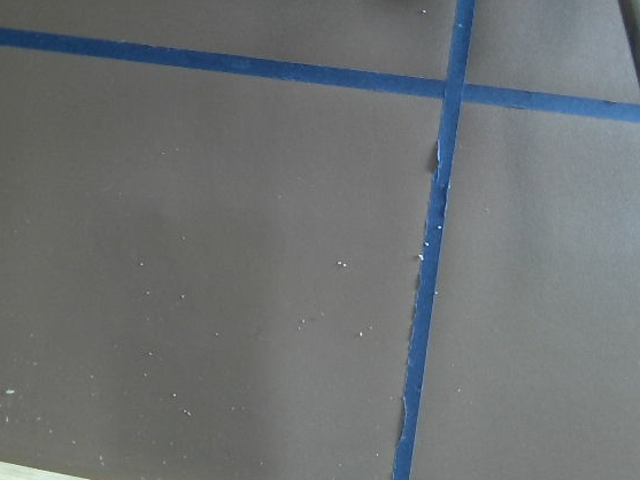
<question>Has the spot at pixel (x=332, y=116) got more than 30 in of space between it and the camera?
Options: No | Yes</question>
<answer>No</answer>
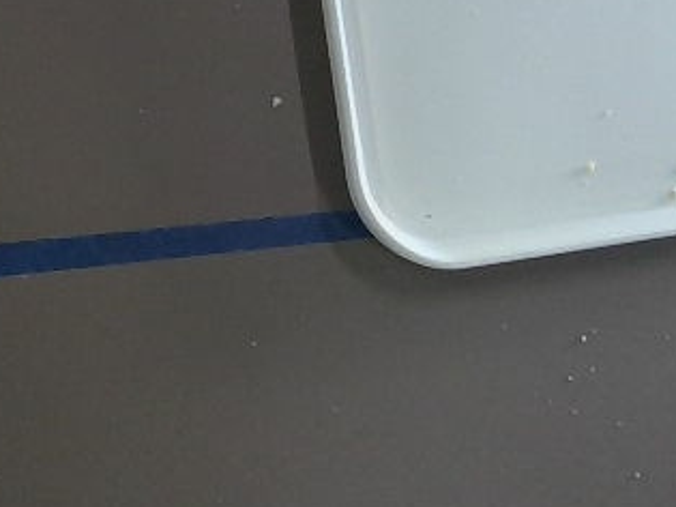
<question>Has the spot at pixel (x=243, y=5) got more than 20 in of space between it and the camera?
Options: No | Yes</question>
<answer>No</answer>
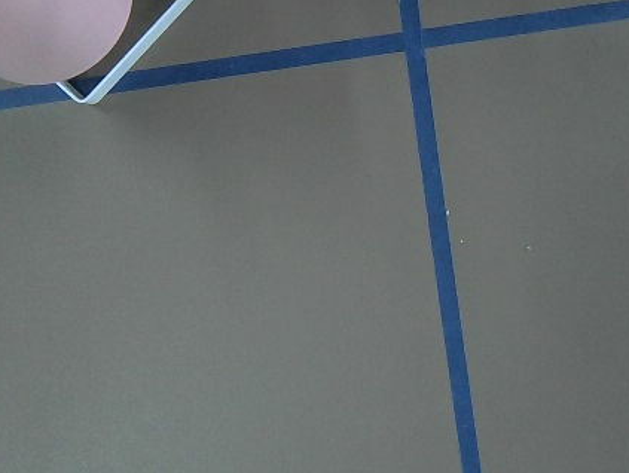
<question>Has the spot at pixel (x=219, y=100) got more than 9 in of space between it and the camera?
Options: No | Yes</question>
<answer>Yes</answer>
